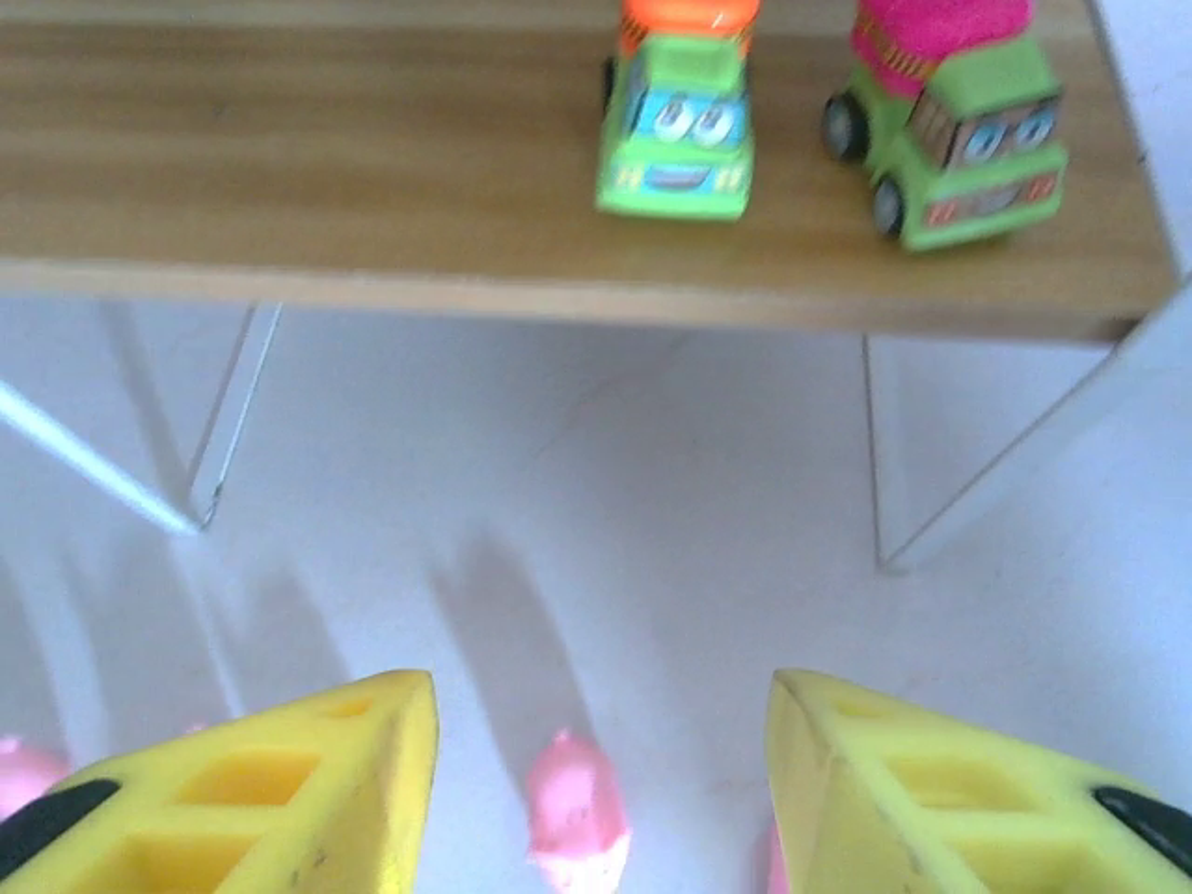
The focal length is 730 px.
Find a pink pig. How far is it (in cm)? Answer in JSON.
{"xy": [580, 807], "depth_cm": 22.6}
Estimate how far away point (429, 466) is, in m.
0.308
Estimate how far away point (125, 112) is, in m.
0.174
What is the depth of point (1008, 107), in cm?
12.5
